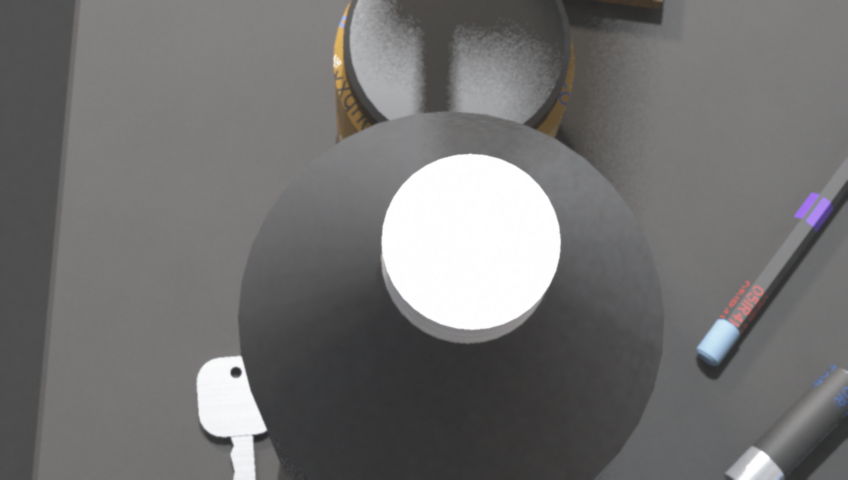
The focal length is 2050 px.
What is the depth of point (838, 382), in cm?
64.3
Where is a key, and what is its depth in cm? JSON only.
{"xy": [230, 411], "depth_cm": 64.6}
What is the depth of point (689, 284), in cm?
66.2
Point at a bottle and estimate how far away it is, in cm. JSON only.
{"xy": [450, 308], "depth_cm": 34.3}
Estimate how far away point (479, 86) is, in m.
0.568
